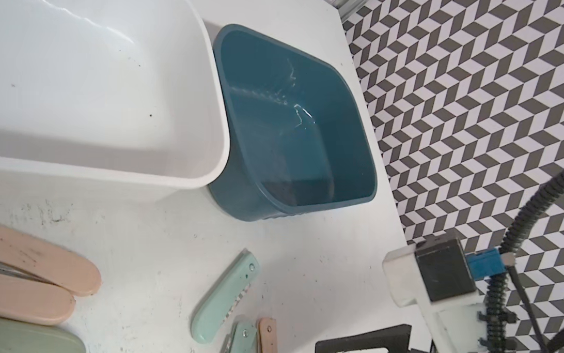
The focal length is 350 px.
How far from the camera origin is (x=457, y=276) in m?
0.20

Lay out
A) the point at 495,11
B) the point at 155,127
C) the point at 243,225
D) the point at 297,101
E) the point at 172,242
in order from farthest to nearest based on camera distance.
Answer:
1. the point at 495,11
2. the point at 297,101
3. the point at 243,225
4. the point at 155,127
5. the point at 172,242

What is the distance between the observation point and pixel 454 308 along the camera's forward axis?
197 mm

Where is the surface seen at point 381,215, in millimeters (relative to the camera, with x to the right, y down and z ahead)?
(172, 68, 623)

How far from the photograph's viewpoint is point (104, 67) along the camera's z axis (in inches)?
11.34

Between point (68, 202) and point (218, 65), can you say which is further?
point (218, 65)

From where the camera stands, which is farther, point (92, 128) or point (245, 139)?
point (245, 139)

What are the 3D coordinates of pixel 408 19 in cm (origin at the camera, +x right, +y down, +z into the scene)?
(23.5, -27.0, 74.8)

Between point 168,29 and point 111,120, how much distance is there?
89 mm

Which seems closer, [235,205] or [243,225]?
[235,205]

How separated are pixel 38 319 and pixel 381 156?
70.1 centimetres

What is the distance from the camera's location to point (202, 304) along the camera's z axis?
0.27m

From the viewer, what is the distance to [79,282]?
0.20m

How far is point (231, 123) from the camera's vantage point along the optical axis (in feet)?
0.95

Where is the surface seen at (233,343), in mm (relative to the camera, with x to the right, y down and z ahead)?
(-41, 136, 279)

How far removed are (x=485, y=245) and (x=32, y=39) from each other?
2.320 feet

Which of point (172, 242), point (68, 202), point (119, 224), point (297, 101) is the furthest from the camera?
point (297, 101)

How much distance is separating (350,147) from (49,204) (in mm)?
375

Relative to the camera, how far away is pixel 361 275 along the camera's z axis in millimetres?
500

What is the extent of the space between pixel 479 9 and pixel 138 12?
591mm

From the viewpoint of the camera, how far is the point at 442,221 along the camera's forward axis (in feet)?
2.31

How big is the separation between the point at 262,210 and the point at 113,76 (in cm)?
16.2

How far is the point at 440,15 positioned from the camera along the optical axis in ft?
2.33
